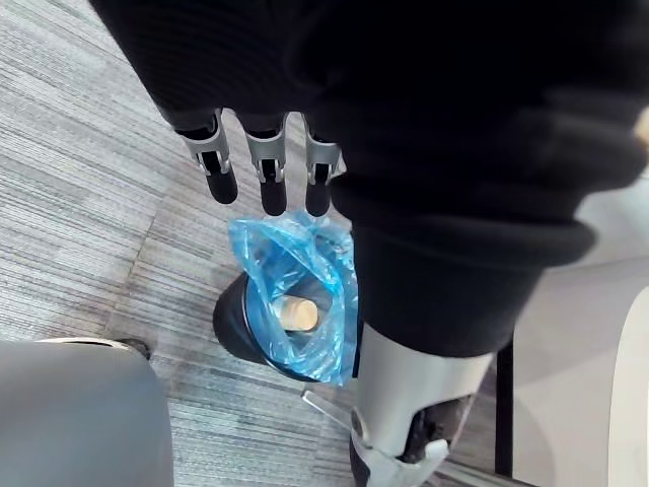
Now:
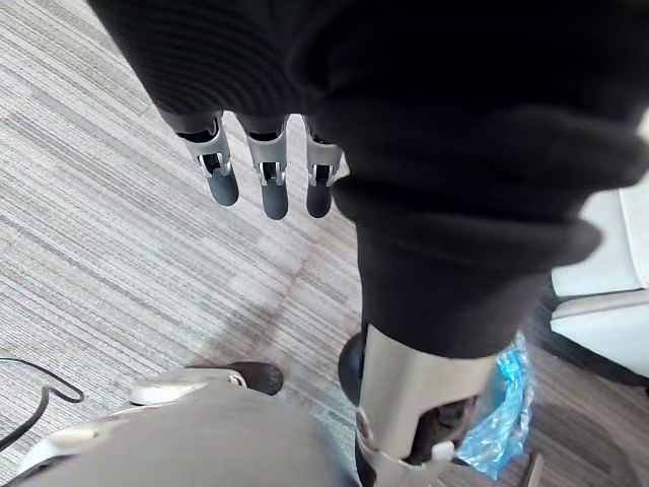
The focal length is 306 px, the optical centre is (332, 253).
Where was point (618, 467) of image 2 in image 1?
hidden
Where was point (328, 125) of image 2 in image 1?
on the gripper
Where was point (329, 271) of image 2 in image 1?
[187, 226]
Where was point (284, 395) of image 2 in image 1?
[155, 366]
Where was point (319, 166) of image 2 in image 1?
on the gripper
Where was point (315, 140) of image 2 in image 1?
on the gripper
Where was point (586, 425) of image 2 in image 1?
hidden
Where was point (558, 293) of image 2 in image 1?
hidden
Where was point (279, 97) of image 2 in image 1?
on the gripper
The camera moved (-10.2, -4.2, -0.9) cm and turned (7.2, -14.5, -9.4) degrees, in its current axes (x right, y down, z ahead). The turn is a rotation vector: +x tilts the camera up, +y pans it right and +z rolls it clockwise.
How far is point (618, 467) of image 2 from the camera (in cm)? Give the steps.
Same point in image 1: hidden, so can't triangulate
Depth by eye ~ 69.4 cm
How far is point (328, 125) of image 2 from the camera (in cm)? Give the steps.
Same point in image 1: it moves with the camera, so can't triangulate
Depth by eye ~ 6.3 cm
